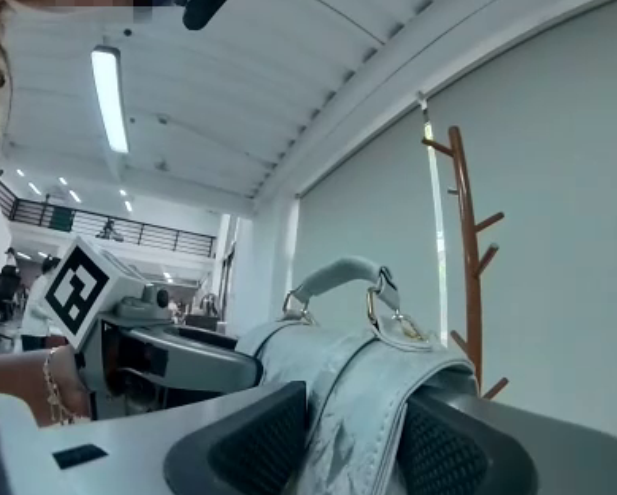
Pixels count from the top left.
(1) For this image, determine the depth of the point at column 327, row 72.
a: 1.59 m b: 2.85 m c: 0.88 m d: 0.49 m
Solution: a
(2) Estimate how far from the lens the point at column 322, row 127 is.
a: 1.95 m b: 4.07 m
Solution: a
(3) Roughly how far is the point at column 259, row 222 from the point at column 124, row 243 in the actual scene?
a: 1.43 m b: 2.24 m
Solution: b
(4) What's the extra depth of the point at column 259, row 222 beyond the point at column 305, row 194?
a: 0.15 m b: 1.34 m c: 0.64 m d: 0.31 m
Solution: c
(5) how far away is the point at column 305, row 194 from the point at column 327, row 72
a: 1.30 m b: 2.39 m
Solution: a
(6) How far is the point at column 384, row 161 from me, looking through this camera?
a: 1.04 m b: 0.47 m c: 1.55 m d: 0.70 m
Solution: c
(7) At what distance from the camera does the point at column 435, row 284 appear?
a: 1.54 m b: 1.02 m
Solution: b
